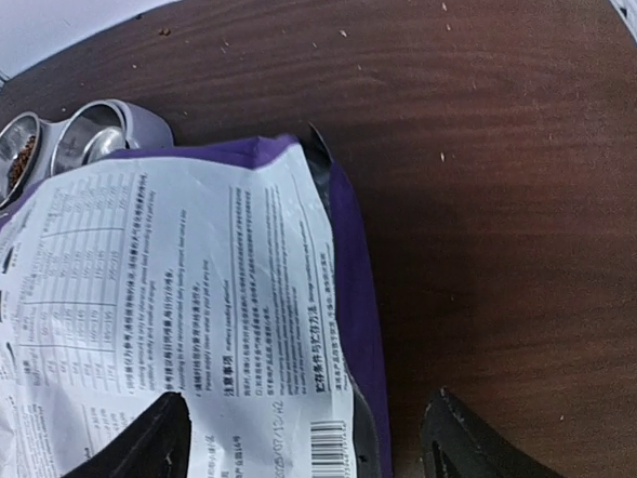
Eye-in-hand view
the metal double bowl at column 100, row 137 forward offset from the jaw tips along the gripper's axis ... 0.29 m
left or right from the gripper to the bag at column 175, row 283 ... Left
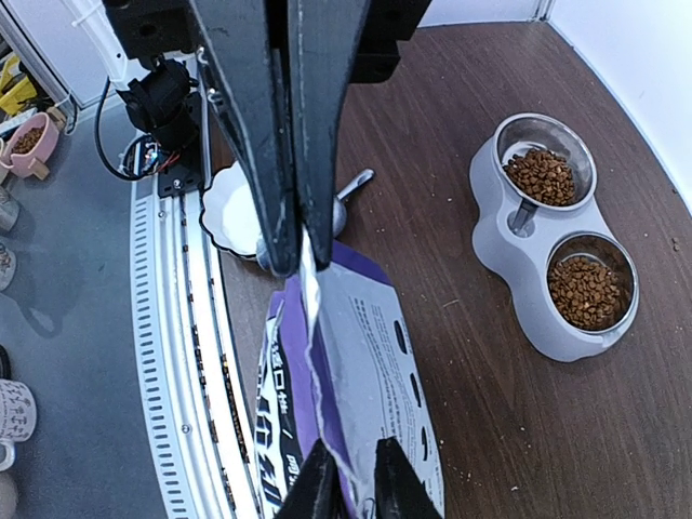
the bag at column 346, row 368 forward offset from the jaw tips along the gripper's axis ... 0.03 m
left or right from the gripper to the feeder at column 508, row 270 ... Right
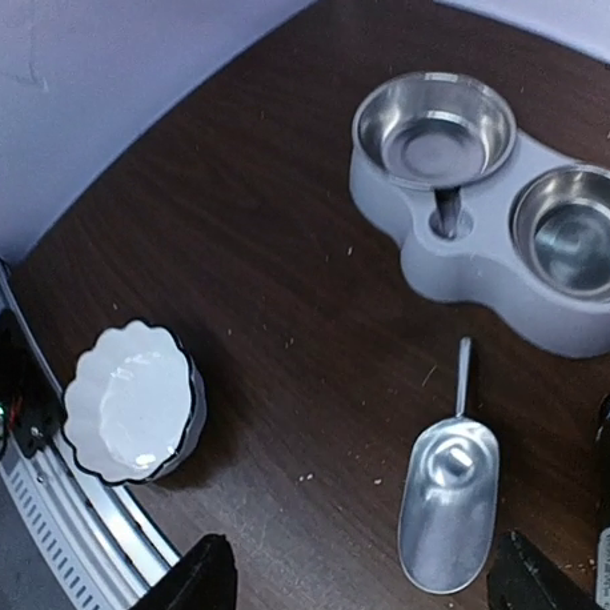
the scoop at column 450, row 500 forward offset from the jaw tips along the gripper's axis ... 0.13 m
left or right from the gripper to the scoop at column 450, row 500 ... Right
